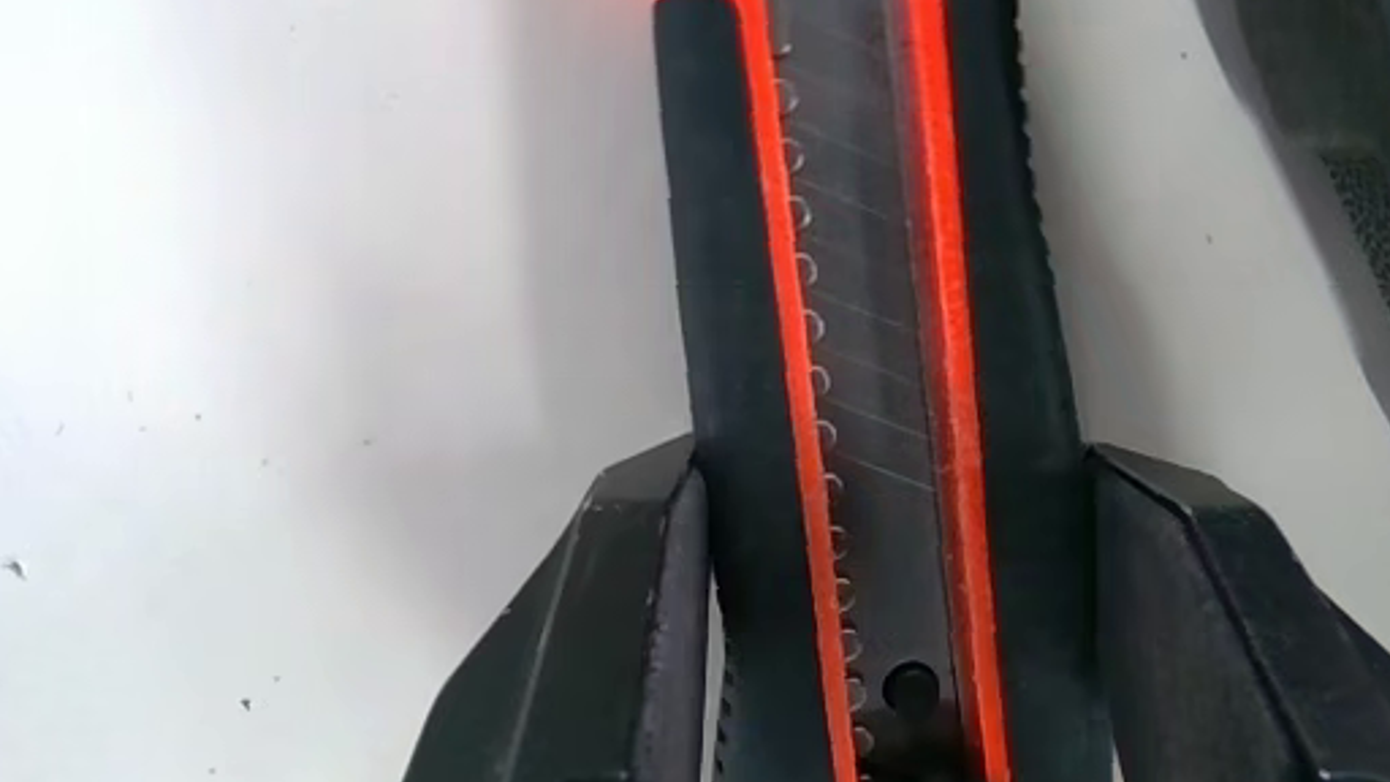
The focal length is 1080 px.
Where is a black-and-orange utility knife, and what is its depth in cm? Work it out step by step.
Location: (910, 748)
Opposite edges: (694, 409), (1067, 384)
Span in pixels = sqrt((1067 - 694)^2 + (409 - 384)^2) = 374 px
Real span ≈ 3.2 cm
Depth = focal length * real span / span in pixels = 1080 * 3.2 / 374 = 9.2 cm
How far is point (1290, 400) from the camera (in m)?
0.102
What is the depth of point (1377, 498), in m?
0.105
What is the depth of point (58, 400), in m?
0.095
